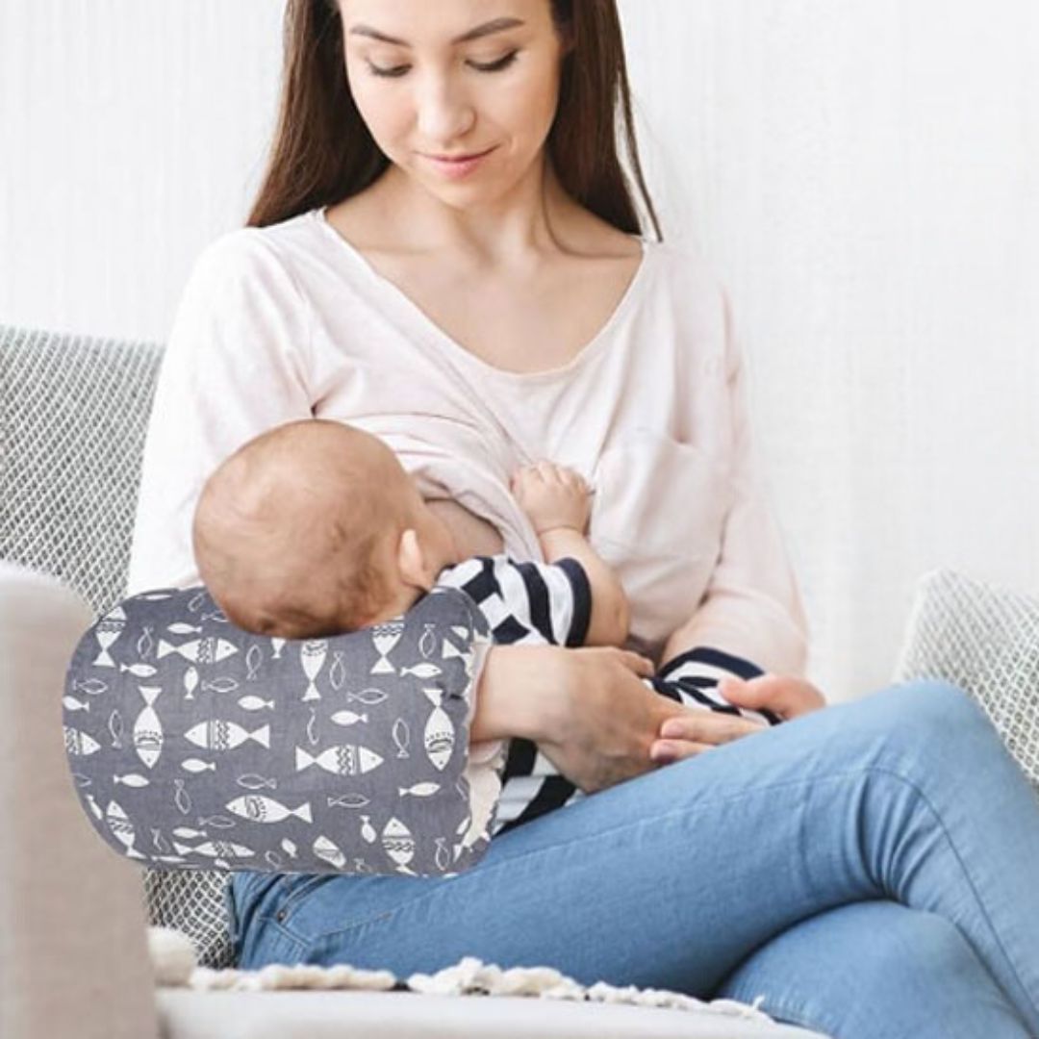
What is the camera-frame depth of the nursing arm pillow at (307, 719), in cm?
179.1
